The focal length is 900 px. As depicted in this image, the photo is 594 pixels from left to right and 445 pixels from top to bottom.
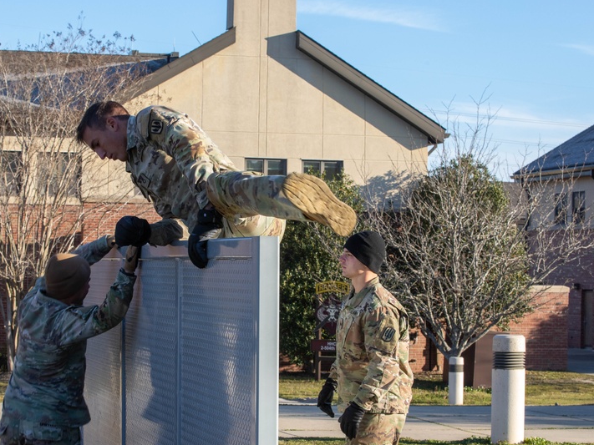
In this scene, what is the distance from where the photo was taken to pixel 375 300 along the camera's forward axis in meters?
5.65

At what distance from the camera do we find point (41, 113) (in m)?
20.3

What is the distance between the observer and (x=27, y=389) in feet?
15.5

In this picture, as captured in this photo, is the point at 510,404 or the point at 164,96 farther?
the point at 164,96

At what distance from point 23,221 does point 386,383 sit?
54.7ft

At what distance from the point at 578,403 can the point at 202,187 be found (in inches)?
618

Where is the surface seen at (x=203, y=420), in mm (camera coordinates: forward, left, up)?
(3889, 408, -864)

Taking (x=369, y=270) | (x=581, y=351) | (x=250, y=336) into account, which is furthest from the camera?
(x=581, y=351)

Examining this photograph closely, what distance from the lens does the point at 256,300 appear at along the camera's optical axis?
11.0 ft

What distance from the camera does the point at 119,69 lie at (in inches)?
891

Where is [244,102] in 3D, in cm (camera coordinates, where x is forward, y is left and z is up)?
(2587, 152, 346)

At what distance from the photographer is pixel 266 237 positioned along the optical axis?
11.2 ft

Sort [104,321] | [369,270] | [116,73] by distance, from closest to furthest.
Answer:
[104,321] < [369,270] < [116,73]

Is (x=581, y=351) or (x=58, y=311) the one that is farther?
(x=581, y=351)

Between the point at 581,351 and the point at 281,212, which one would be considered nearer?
the point at 281,212

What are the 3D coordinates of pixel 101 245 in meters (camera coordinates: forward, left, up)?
(5.58, 1.22, -0.14)

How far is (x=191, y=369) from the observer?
13.3ft

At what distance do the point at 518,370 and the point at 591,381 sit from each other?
1526 centimetres

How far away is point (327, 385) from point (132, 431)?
1.77m

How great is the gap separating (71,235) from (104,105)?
17.2 metres

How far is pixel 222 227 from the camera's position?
433 cm

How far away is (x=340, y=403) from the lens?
5.91m

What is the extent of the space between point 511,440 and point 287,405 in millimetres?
6123
